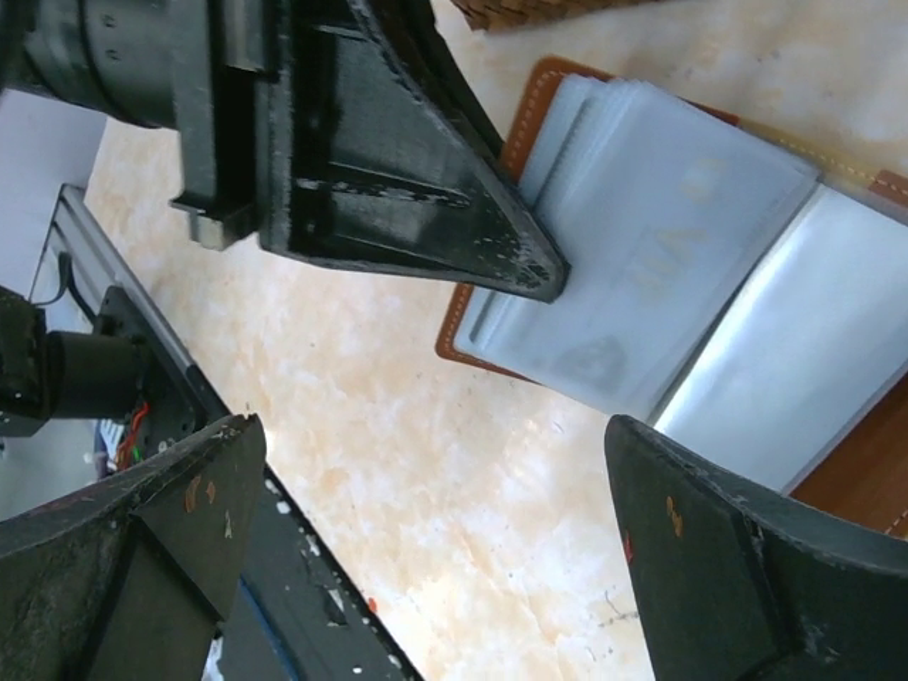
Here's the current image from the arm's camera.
Horizontal alignment with the card holder at pixel 886,475 requires moving which way, left or right?
=> Right
